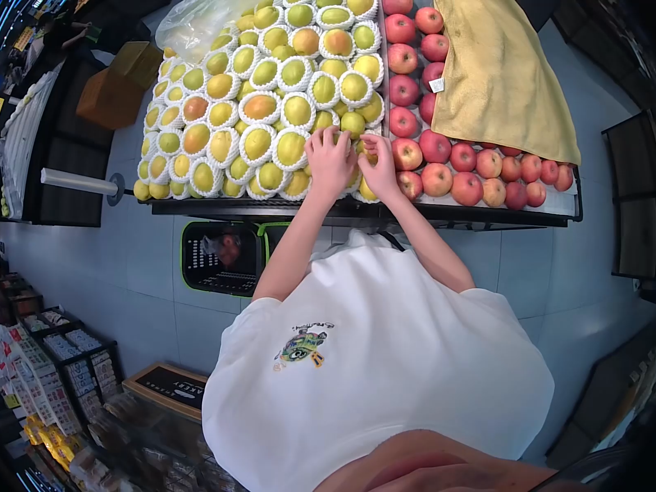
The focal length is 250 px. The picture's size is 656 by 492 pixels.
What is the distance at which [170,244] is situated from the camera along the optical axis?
1.632 meters

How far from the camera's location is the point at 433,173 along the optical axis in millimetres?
544

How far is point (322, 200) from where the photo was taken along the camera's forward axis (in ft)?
1.579

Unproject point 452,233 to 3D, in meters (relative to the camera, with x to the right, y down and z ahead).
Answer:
(1.093, -0.097, 2.022)

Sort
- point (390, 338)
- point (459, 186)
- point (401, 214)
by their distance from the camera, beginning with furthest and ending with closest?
point (459, 186), point (401, 214), point (390, 338)

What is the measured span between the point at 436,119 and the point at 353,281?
0.437 meters

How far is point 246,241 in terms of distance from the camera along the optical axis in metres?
1.627

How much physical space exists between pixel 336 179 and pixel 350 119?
0.167 metres

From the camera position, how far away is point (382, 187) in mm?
490

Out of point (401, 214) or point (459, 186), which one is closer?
point (401, 214)

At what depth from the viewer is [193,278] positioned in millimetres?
1237

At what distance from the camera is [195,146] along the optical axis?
0.518 meters

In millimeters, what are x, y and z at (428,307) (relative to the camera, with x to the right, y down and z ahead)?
(134, 82, 312)

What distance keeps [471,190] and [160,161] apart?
816 mm

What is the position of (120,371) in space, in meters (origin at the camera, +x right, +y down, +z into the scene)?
(-1.973, 1.278, 1.604)

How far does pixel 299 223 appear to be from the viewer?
476mm

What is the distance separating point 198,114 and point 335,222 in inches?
40.25

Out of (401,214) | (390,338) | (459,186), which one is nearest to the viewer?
(390,338)

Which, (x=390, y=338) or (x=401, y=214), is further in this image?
(x=401, y=214)

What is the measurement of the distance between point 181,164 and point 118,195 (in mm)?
311

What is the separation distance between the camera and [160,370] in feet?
4.714

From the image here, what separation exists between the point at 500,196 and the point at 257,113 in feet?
2.075
